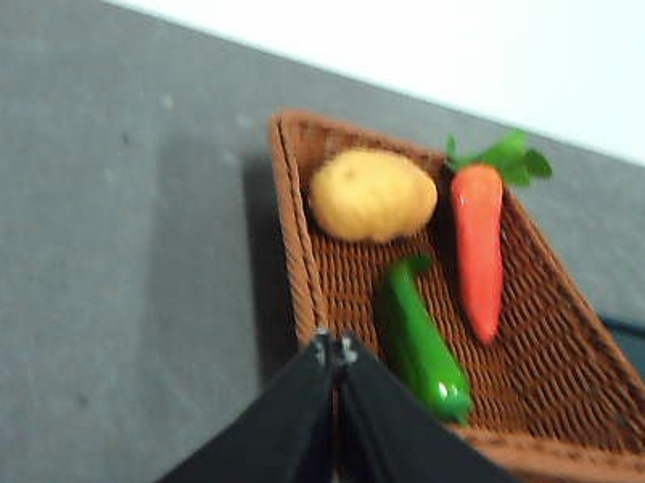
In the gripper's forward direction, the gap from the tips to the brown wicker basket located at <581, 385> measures 22.9 centimeters.
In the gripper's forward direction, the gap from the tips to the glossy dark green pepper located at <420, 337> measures 21.7 centimeters.
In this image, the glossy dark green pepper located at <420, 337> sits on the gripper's right.
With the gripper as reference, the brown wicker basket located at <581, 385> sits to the right.
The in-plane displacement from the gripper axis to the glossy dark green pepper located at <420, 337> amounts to 4.4 centimeters to the right and 12.4 centimeters down.
